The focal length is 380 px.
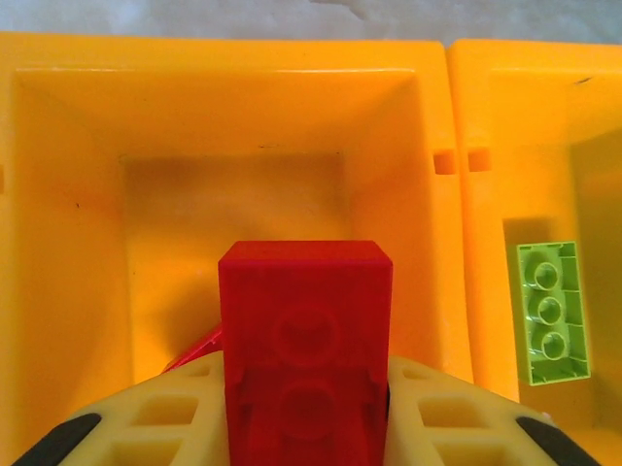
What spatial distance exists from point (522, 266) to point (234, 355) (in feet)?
0.529

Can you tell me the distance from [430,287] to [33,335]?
0.101 m

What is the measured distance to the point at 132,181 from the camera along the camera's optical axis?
0.536ft

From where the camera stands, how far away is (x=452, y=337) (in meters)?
0.100

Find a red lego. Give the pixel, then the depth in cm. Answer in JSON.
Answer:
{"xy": [306, 320], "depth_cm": 6.7}

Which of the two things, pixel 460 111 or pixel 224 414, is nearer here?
pixel 224 414

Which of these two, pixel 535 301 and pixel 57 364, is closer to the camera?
pixel 57 364

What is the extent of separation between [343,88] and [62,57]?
0.234 feet

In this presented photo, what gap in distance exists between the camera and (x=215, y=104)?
115mm

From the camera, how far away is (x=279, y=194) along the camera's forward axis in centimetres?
17.2

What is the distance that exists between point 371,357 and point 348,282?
0.050 ft

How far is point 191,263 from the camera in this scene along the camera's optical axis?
0.542 ft

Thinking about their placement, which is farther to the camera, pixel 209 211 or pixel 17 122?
pixel 209 211

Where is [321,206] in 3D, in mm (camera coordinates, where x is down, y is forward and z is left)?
(-14, 174, -8)

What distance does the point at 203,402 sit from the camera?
0.068 metres

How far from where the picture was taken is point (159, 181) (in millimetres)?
165

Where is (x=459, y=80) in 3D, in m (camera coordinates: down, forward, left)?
(-0.043, 0.105, -0.043)

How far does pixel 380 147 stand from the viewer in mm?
133

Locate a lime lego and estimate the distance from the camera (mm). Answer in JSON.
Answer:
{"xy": [550, 312], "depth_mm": 179}
